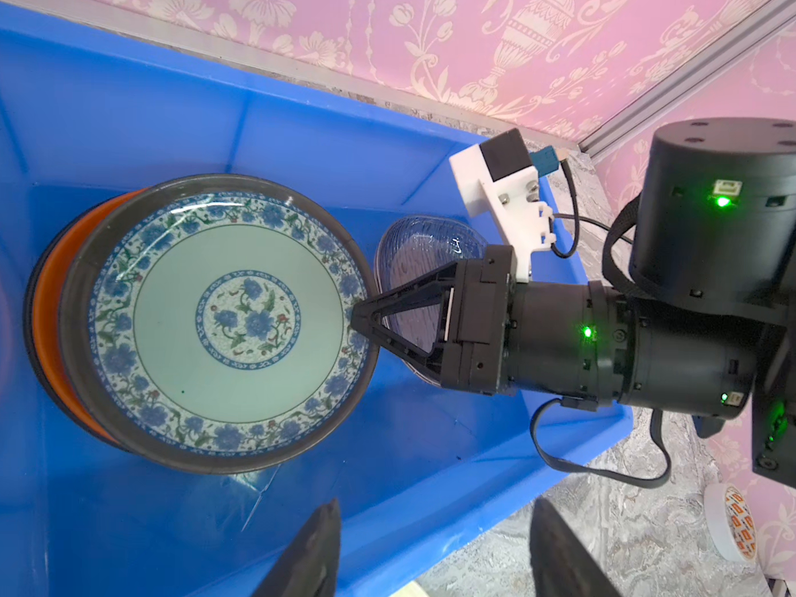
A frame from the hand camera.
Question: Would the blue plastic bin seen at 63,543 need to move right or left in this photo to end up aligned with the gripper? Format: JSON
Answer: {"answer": "right"}

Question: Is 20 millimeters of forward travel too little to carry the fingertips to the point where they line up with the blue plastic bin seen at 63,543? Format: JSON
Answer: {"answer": true}

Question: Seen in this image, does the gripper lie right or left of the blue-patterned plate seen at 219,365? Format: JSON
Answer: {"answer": "right"}

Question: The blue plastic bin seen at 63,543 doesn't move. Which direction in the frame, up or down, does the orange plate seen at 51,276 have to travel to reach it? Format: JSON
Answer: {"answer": "down"}

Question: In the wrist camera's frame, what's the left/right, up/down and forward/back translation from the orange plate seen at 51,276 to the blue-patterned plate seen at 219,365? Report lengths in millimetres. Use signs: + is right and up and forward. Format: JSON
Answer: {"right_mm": 58, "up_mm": -43, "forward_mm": 33}

